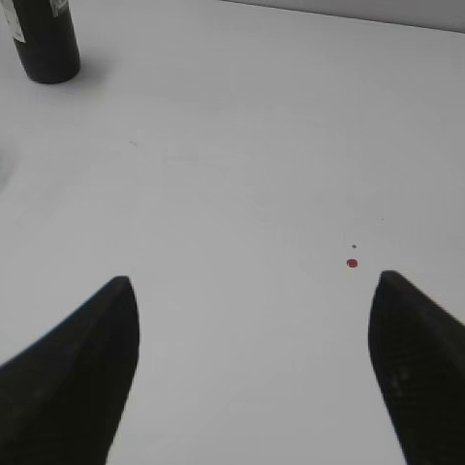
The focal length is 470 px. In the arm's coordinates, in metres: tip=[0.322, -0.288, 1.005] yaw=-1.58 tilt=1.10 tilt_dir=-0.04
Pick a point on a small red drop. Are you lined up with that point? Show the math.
Small red drop: pixel (351, 263)
Going straight down, the gripper lands: below the picture
Error right in the picture: about 0.099 m
Error up in the picture: about 0.159 m
Picture right, in the arm's axes = (cos(yaw), sin(yaw)) = (cos(-1.58), sin(-1.58)) = (-0.009, -1.000)
Picture up, in the arm's axes = (-sin(yaw), cos(yaw)) = (1.000, -0.009)
Move = error right * picture right + error up * picture up = 0.099 * (-0.009, -1.000) + 0.159 * (1.000, -0.009) = (0.158, -0.100) m
New position = tip + move = (0.322, -0.288) + (0.158, -0.100) = (0.480, -0.388) m
Distance to move = sqrt(0.158^2 + (-0.100)^2) = 0.187 m
Lined up (within 0.02 m)? 0.187 >= 0.02, so no
